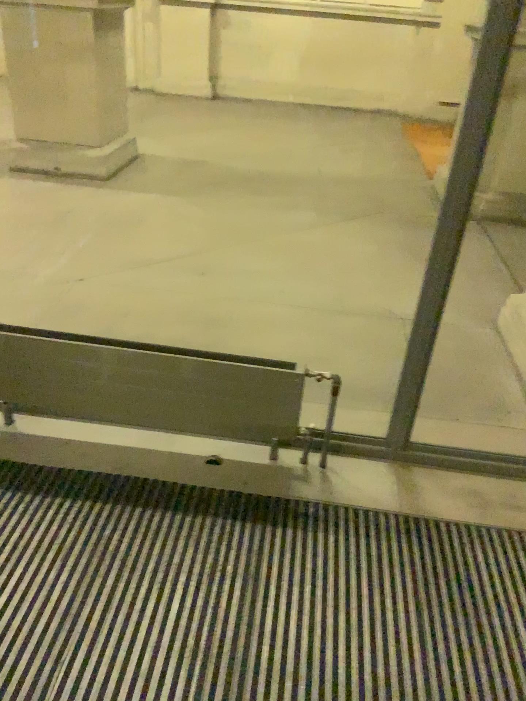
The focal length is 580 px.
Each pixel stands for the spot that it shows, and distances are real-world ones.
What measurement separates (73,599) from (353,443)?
1.05m

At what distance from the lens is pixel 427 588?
166 centimetres

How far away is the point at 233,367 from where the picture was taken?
1886 millimetres

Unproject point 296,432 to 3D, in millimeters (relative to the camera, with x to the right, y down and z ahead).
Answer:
(120, 317, 2051)

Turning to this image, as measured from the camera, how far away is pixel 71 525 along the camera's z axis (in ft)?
5.76

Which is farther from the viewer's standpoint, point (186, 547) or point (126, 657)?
point (186, 547)

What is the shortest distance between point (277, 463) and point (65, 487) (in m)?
0.71

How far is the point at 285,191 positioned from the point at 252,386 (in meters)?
3.21

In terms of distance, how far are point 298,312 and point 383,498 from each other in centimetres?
134

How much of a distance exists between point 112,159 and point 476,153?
3.87m

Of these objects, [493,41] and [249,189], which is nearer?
[493,41]

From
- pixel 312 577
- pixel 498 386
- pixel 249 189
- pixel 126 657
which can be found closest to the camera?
pixel 126 657

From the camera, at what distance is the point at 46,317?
9.34 ft

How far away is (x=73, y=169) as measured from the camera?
4.79 m

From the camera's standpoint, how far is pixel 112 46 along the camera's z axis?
442 cm

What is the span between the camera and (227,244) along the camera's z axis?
3801 mm

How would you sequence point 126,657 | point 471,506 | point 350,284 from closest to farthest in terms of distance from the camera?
1. point 126,657
2. point 471,506
3. point 350,284

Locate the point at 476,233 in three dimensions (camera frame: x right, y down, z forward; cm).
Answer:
(159, -82, 430)

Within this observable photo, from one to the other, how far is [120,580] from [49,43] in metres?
4.19

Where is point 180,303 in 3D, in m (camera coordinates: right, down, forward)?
(-0.43, -0.21, 3.06)

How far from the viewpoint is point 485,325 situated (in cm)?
305

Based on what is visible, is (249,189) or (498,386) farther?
(249,189)

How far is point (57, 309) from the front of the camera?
9.56 ft
